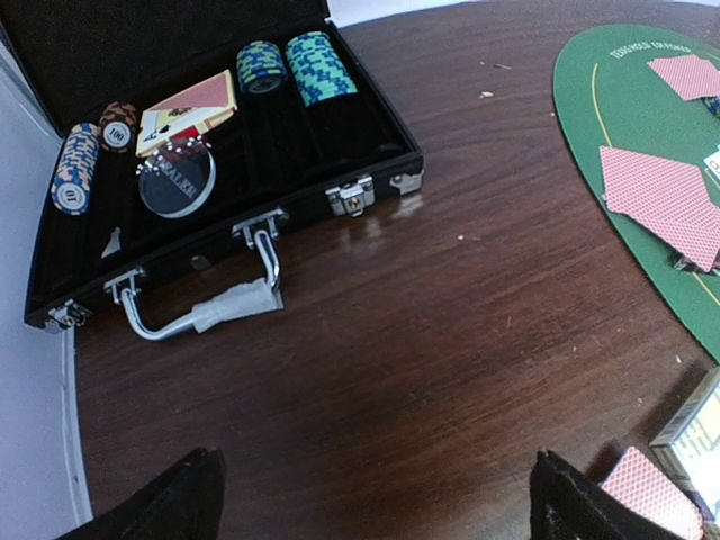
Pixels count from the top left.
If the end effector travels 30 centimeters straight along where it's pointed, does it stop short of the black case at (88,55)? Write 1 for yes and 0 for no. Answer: 0
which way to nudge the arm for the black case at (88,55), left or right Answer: Left.
